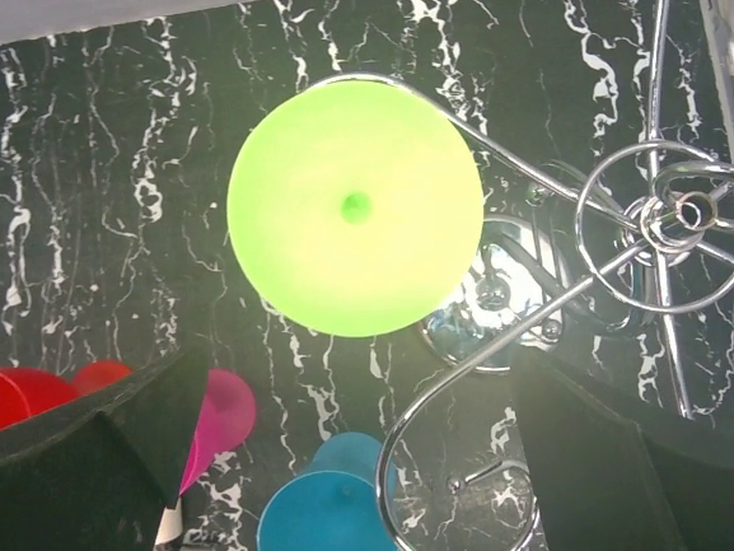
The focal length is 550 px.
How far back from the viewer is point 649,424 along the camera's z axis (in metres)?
0.09

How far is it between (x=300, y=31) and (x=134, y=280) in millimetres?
285

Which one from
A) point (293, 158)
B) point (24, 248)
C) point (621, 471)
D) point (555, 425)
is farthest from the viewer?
point (24, 248)

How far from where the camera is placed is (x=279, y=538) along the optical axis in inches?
13.29

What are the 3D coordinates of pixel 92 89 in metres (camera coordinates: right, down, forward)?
(-0.267, -0.181, 0.535)

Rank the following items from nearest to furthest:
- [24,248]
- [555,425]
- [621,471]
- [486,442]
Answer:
1. [621,471]
2. [555,425]
3. [486,442]
4. [24,248]

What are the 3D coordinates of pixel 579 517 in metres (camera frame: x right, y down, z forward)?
(0.040, 0.045, 0.102)

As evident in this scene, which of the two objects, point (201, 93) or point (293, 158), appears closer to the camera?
point (293, 158)

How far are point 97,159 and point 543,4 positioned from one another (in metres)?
0.45

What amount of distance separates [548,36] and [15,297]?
55.9cm

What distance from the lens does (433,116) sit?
0.16 m

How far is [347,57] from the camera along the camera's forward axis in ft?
1.72

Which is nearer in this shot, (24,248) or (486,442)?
(486,442)

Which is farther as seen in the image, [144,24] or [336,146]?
[144,24]

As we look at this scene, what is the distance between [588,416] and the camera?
0.10 meters

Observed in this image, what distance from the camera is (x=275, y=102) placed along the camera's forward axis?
52.4 centimetres

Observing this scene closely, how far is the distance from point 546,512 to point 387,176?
99mm

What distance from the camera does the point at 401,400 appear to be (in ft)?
1.61

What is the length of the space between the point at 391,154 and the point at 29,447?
0.12 m

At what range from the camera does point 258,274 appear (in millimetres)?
161

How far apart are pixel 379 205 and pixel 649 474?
0.11 metres

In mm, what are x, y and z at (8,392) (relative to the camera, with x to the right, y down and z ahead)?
(-252, 82, 381)

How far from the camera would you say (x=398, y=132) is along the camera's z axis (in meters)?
0.16
